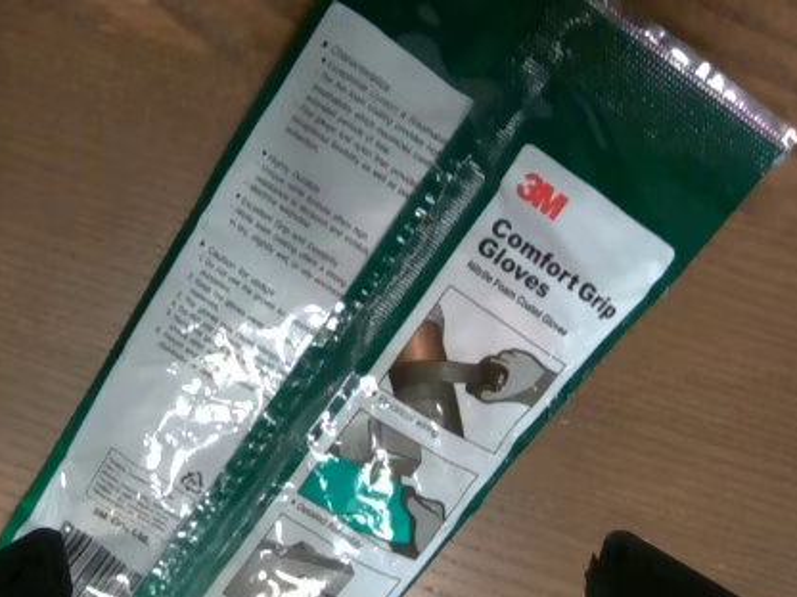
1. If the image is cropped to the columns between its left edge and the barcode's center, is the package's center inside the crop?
No
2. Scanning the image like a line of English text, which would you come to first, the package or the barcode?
The barcode
